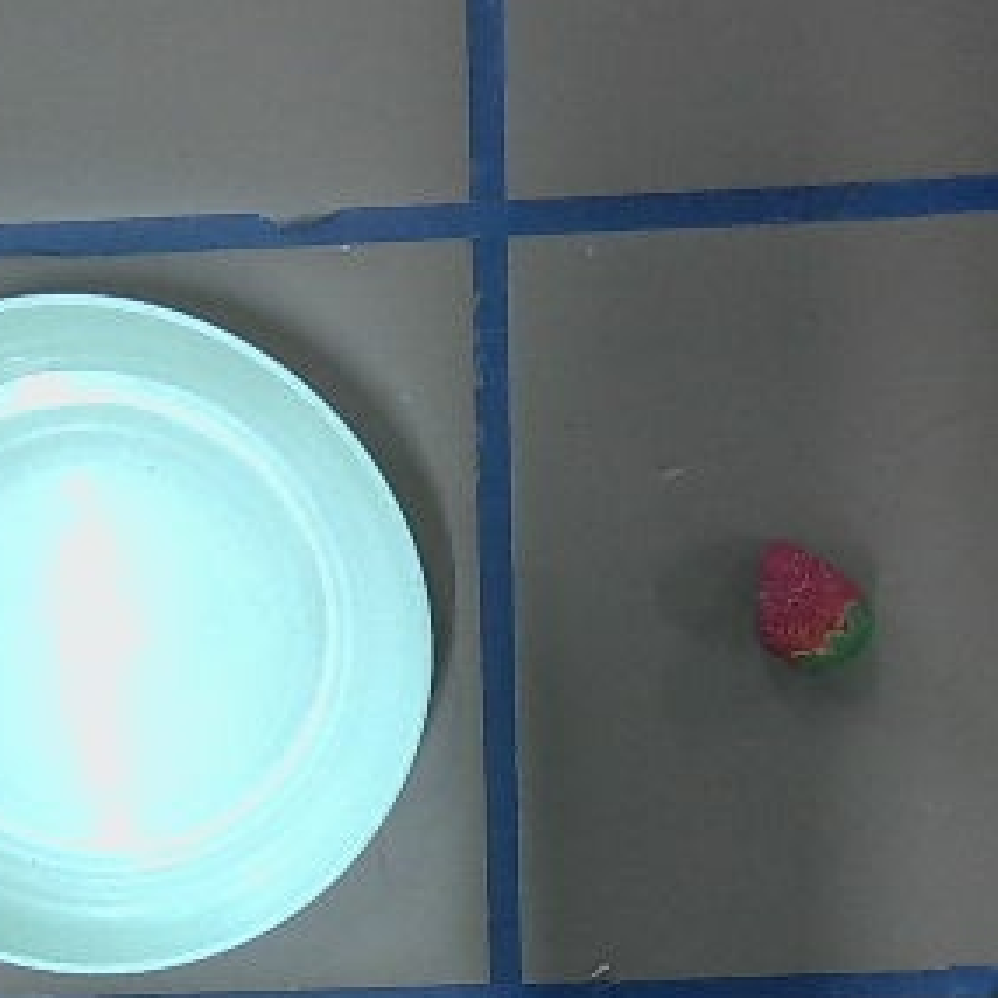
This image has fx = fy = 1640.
(1) would the strawberry at (817, 618) be more than 7cm across
Write 1 for yes and 0 for no.
Solution: 0
(2) What depth would a depth sensor at the camera report for the strawberry at (817, 618) (cm)? Just the number.
Solution: 45.0
(3) How far is the plate at (85, 625) from me, looking through this camera (cm)? Just the number.
Solution: 47.8
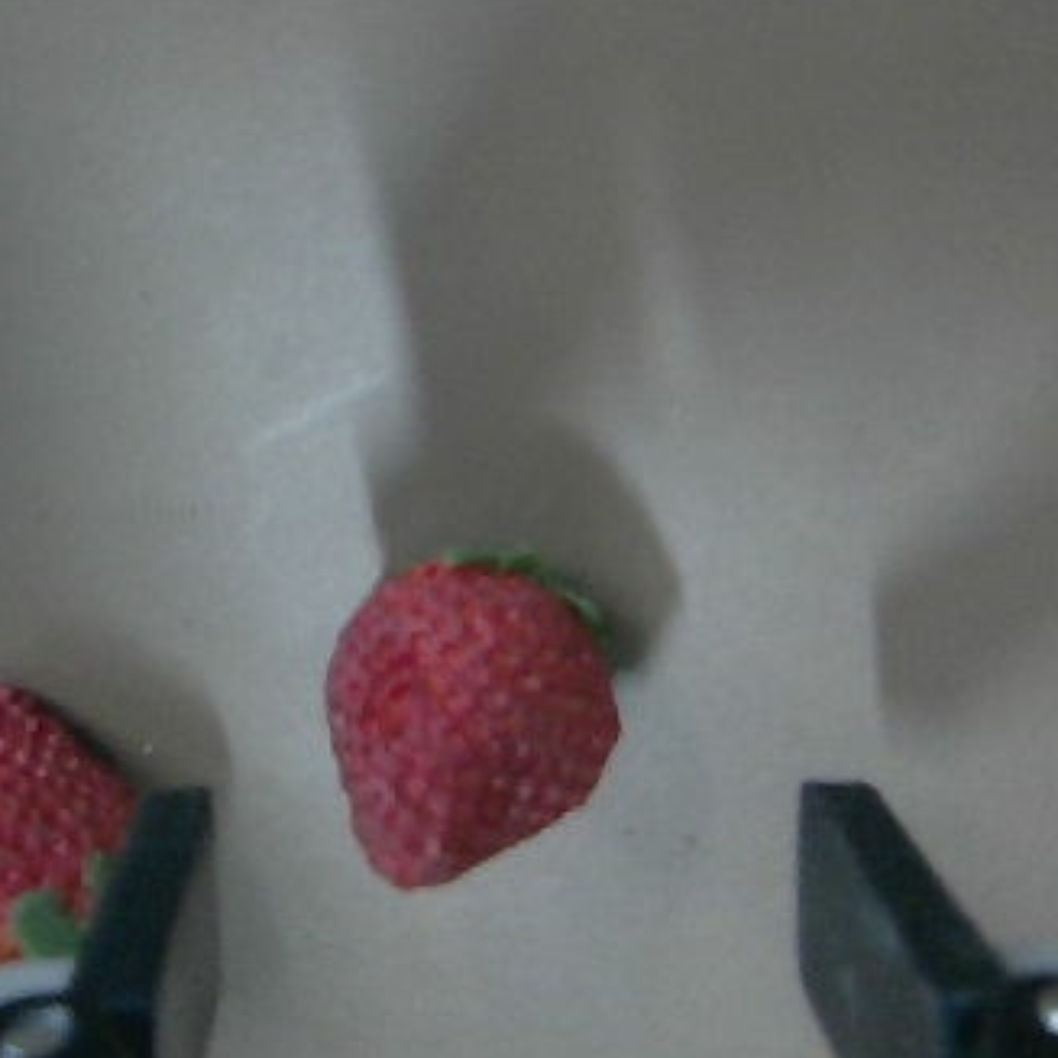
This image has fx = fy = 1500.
(4) What depth would a depth sensor at the camera report for the strawberry at (473, 723) (cm)? Just the number.
Solution: 14.9
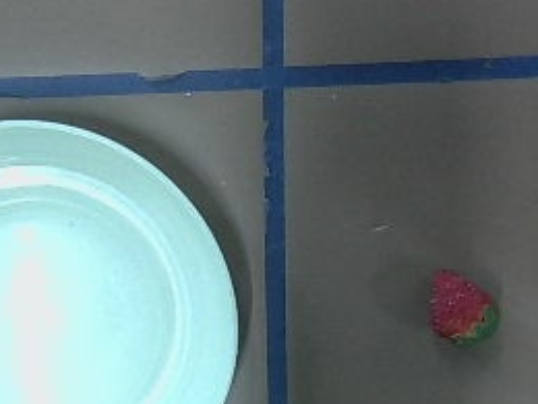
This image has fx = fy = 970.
(5) What depth would a depth sensor at the camera report for the plate at (34, 307) (cm)? Just the number.
Solution: 47.6
